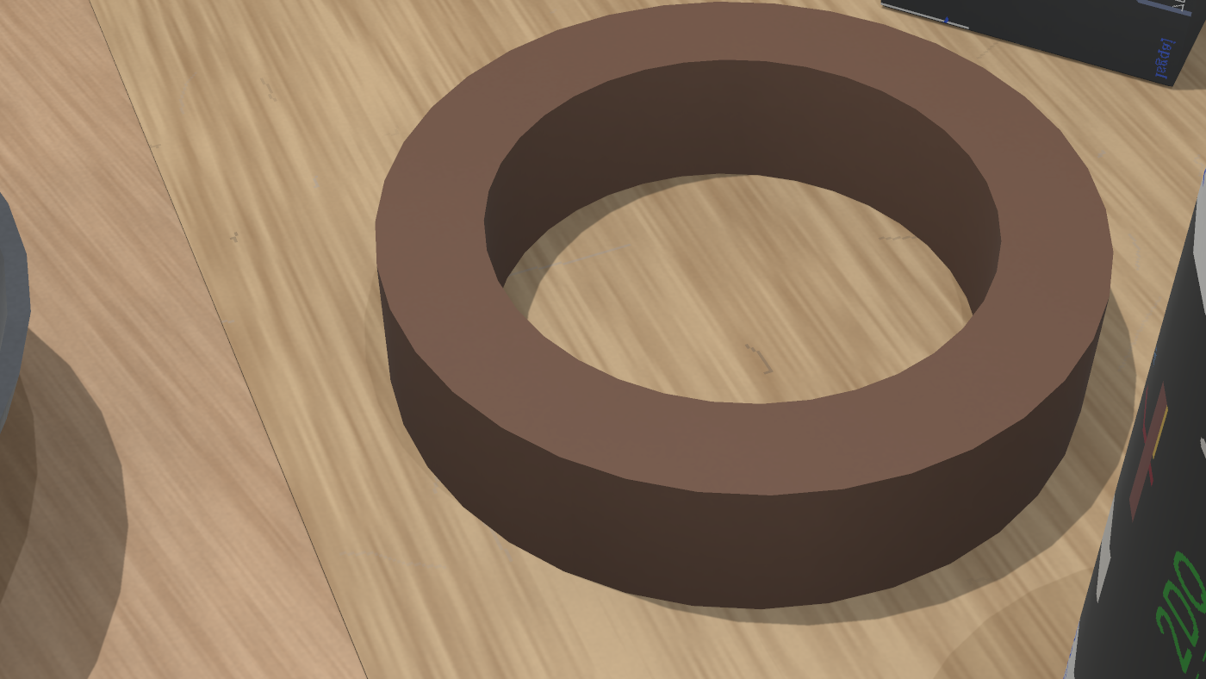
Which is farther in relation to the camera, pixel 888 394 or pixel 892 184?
pixel 892 184

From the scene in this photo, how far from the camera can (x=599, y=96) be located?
0.311 metres

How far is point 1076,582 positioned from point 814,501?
1.74 inches

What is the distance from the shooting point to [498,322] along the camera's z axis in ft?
0.890

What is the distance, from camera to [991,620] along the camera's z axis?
0.264 m

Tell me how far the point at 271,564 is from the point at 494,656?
0.118ft

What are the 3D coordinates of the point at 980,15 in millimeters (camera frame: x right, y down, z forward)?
(69, -59, 355)

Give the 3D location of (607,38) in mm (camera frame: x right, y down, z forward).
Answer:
(1, -49, 318)

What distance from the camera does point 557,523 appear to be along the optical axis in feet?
0.866

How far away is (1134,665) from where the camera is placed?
0.178m

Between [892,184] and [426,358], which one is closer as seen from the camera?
[426,358]

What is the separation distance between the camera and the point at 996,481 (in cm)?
26.4

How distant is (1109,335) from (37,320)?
0.553 feet

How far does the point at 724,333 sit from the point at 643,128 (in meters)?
0.040

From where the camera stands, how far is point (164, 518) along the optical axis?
10.99 inches

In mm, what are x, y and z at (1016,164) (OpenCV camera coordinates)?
(63, -27, 295)

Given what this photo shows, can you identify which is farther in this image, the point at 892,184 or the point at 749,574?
the point at 892,184

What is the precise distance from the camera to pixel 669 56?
314mm

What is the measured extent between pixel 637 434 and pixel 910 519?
0.126 feet

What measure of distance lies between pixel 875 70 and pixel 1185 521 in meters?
0.161

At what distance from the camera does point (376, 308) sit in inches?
12.12
